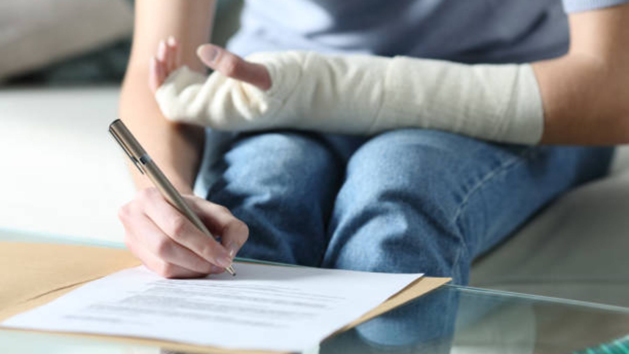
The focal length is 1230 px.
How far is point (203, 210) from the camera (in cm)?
83.9
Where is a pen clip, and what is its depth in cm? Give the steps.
Pixel: (125, 150)
Edges: (109, 127), (143, 173)
Size in pixels = √((143 − 109)² + (173 − 127)²) = 57 px
Real size ≈ 3.7 cm
Distance from the camera = focal length × real size ÷ size in pixels = 1230 × 3.7 ÷ 57 = 79.8 cm
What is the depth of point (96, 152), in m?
1.243
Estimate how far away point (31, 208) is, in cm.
113.2
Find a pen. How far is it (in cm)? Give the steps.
Pixel: (156, 175)
Edges: (112, 123), (235, 274)
Size in pixels = √((235 − 112)² + (274 − 123)²) = 195 px
Real size ≈ 12.6 cm
Distance from the camera = focal length × real size ÷ size in pixels = 1230 × 12.6 ÷ 195 = 79.5 cm
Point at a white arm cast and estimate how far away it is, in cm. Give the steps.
Pixel: (363, 95)
Edges: (155, 95), (539, 102)
Size in pixels = √((539 − 155)² + (102 − 95)²) = 384 px
Real size ≈ 31.4 cm
Distance from the camera = focal length × real size ÷ size in pixels = 1230 × 31.4 ÷ 384 = 100.6 cm
